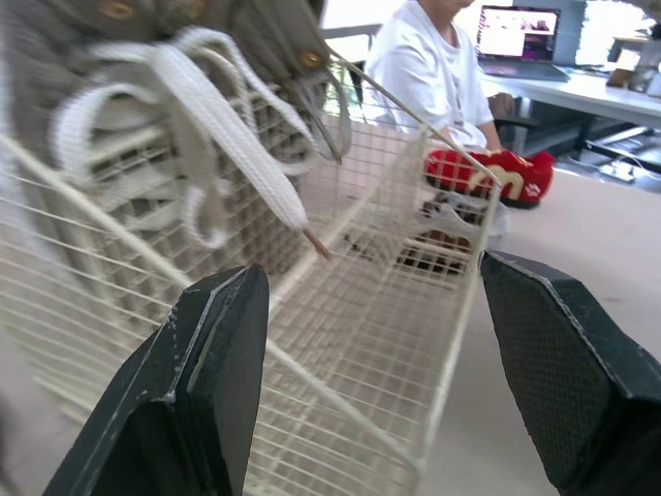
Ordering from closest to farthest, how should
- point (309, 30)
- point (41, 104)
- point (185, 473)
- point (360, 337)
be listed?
point (185, 473)
point (41, 104)
point (309, 30)
point (360, 337)

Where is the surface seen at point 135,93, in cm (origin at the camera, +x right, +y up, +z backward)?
(-7.9, 6.1, -16.0)

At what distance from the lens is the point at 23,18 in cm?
13.5

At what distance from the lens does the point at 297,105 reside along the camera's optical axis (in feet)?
0.79

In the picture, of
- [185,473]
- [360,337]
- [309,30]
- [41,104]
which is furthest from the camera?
[360,337]

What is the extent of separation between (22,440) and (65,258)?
129 mm

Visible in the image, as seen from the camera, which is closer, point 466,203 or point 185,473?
point 185,473

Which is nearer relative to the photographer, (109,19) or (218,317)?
(218,317)

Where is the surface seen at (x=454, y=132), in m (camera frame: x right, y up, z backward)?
(0.309, 0.296, -1.063)

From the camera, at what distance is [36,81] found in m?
0.14

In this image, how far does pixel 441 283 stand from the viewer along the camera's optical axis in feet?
1.27

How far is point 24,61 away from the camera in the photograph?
140 mm

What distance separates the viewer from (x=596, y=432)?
2.36 inches

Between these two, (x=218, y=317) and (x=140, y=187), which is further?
(x=140, y=187)

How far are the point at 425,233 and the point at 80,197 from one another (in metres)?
0.31

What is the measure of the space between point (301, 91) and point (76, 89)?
11.9cm

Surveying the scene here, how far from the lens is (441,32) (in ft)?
3.29

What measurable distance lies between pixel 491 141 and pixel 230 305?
4.008 feet

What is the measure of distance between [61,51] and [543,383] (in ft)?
0.60

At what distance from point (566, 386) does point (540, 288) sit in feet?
0.06

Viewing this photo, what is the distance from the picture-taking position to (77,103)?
0.15m

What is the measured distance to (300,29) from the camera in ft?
0.71

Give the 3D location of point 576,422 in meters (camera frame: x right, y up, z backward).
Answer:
(0.038, -0.028, -0.063)
